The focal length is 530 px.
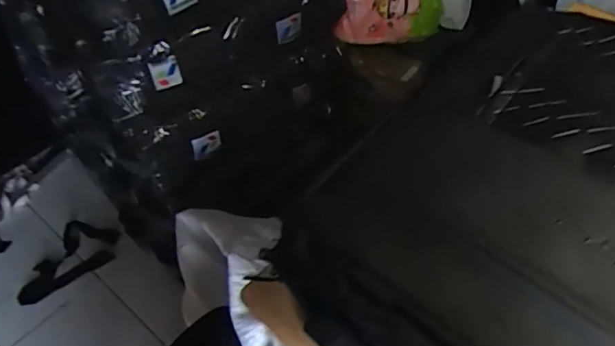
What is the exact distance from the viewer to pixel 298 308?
1.349 ft

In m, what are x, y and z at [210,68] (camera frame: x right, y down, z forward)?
(-0.194, -0.210, 1.064)

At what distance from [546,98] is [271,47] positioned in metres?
0.801

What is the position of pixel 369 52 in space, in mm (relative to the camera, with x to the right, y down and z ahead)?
(145, -283, 1239)

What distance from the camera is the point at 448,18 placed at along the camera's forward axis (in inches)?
48.82

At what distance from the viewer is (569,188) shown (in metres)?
0.323

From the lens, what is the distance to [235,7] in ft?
3.338

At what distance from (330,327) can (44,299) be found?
1164mm

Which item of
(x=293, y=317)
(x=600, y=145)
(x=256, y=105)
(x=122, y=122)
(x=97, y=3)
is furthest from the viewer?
(x=256, y=105)

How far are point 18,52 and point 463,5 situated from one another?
1.014 meters

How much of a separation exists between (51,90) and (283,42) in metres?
0.550

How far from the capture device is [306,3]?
43.61 inches

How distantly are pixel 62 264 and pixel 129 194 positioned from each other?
1.138ft

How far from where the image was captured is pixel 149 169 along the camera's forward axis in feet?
3.390

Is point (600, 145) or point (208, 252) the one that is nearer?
point (600, 145)

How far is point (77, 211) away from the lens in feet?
5.134

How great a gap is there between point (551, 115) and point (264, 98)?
84.8 cm

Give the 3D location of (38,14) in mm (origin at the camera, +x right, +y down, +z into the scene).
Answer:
(-538, -317, 1069)

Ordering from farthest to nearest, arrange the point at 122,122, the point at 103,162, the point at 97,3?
the point at 103,162 > the point at 122,122 > the point at 97,3

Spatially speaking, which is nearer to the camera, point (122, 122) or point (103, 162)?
point (122, 122)

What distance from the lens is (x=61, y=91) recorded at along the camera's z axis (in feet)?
3.990

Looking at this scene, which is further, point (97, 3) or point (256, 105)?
point (256, 105)

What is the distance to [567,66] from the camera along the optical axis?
0.413 m
